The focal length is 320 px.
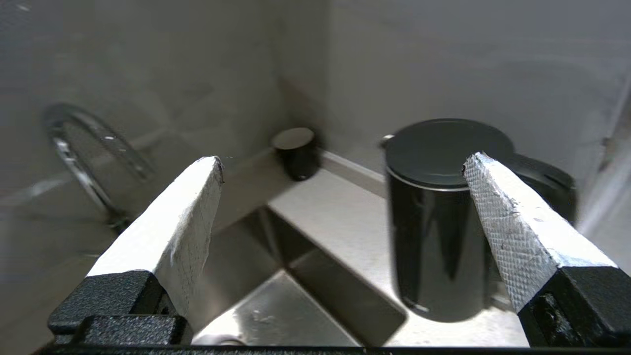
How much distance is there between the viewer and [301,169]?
64.3cm

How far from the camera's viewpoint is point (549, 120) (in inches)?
12.32

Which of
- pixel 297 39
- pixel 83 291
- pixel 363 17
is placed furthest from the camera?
pixel 297 39

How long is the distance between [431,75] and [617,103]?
6.77 inches

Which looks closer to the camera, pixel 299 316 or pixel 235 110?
pixel 299 316

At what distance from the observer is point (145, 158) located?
537 mm

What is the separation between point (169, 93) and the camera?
509 mm

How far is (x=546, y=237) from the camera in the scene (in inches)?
3.19

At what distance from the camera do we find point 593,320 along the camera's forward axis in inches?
2.53

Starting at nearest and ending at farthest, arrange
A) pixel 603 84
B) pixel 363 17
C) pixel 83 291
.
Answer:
pixel 83 291, pixel 603 84, pixel 363 17

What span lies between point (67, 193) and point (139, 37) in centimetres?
26.6

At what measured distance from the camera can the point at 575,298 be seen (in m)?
0.068

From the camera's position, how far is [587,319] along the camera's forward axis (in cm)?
6.6

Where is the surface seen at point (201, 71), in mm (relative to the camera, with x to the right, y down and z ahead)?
(-187, -181, 516)

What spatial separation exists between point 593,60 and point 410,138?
0.161m

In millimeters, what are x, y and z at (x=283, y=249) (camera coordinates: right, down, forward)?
(-57, 114, 549)

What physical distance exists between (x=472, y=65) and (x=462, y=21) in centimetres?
4.6

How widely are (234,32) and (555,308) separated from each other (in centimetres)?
56.4

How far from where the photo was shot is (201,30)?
1.608 ft

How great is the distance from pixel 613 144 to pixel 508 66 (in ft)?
0.386

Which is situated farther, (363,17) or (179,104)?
(179,104)

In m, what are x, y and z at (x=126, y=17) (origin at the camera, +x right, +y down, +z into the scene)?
(-0.266, -0.230, 0.440)

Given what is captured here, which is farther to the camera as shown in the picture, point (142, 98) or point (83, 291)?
point (142, 98)
